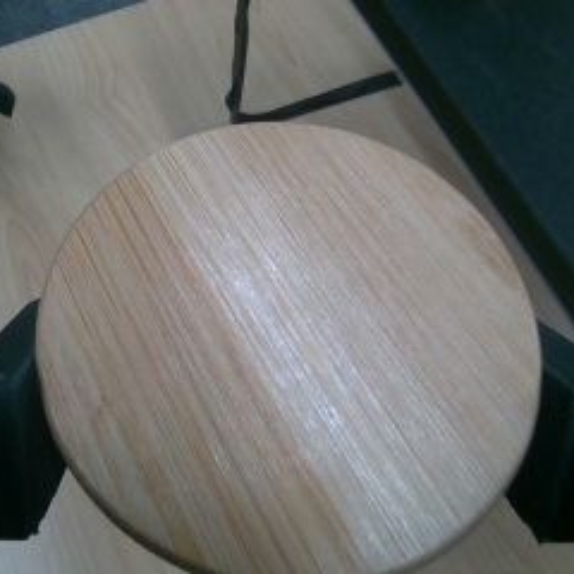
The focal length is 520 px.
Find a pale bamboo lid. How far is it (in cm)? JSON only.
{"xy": [288, 345], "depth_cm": 6.7}
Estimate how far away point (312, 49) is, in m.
0.541
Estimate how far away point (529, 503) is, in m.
0.074
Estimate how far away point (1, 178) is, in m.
0.485
